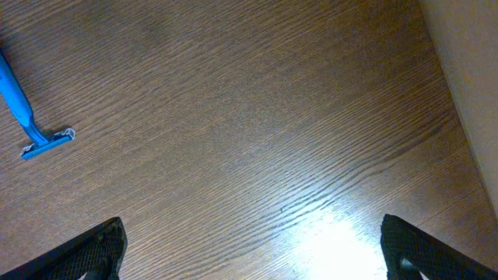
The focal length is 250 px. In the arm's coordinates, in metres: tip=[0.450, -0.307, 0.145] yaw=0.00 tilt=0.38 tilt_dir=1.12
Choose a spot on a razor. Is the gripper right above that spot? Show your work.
Razor: at (22, 101)
Spot straight below the gripper: (220, 162)
Gap right in the image ~ -0.157 m
Gap up in the image ~ 0.055 m
Image right, in the arm's axes = (cos(yaw), sin(yaw)) = (cos(0.00), sin(0.00)) = (1.000, 0.000)
Image up, in the arm's axes = (-sin(yaw), cos(yaw)) = (0.000, 1.000)
Move = gap right * image right + gap up * image up = -0.157 * (1.000, 0.000) + 0.055 * (0.000, 1.000) = (-0.157, 0.055) m
New position = tip + move = (0.450, -0.307) + (-0.157, 0.055) = (0.293, -0.252) m
Length of the move = sqrt((-0.157)**2 + 0.055**2) = 0.166 m
Lined up (within 0.02 m)? 0.166 >= 0.02, so no
